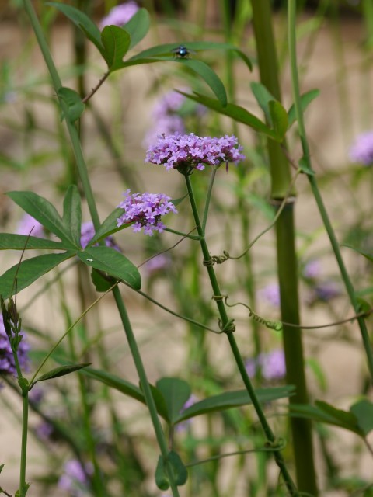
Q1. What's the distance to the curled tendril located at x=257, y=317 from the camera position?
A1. 54.4 cm

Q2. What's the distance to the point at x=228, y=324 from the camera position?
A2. 51.4 cm

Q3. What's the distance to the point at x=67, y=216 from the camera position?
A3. 54.1 cm

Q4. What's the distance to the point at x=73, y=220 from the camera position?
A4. 53.8 cm

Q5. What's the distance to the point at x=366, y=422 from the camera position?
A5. 61.6 cm

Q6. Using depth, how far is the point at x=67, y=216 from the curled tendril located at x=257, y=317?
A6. 9.8 cm

